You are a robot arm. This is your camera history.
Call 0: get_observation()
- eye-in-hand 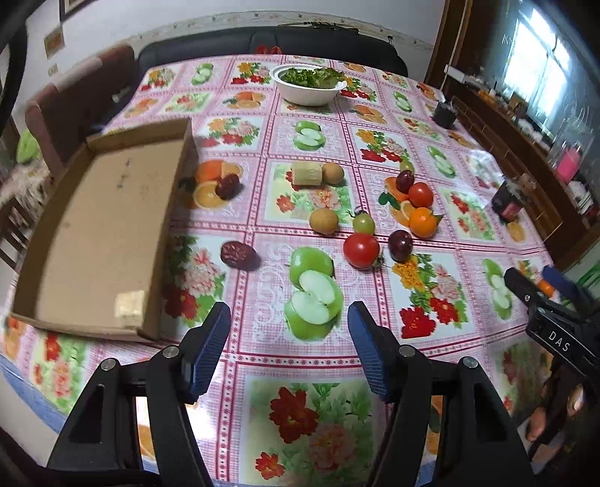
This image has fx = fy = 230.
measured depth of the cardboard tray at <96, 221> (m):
0.206
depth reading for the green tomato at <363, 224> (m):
0.217
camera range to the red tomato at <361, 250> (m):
0.191
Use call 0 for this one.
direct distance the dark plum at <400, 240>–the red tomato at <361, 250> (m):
0.047
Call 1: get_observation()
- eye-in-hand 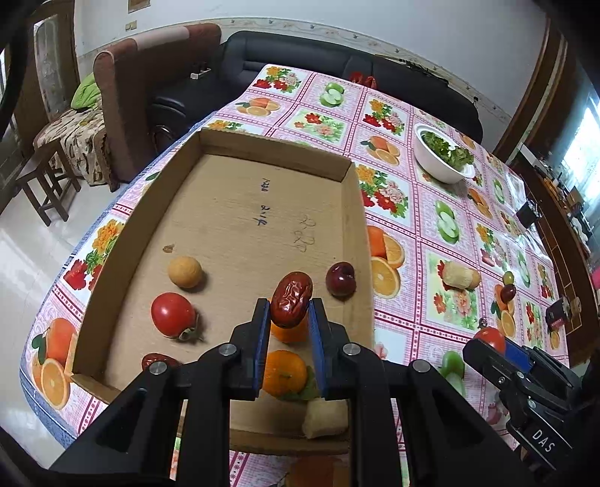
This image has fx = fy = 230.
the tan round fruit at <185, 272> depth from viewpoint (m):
0.165
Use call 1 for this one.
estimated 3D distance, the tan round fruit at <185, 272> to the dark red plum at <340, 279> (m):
0.124
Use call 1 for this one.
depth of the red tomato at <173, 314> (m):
0.138
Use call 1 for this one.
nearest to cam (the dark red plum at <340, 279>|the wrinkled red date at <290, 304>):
wrinkled red date
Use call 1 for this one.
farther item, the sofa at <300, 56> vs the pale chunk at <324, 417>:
sofa
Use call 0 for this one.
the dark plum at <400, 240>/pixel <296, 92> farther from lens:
pixel <296, 92>
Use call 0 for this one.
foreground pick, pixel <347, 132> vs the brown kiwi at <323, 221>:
brown kiwi at <323, 221>
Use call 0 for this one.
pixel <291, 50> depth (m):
1.014
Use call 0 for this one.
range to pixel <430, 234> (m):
0.222
